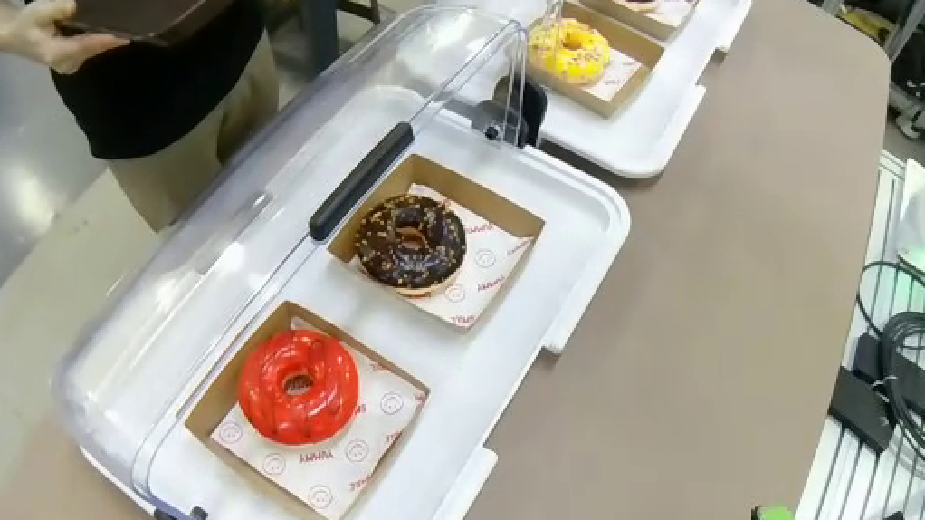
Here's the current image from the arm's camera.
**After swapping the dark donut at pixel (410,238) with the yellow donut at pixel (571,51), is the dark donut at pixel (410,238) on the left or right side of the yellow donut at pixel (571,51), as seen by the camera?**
right

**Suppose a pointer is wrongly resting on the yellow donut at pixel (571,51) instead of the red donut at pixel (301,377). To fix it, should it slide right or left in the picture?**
left

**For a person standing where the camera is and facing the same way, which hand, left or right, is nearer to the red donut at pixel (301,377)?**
left

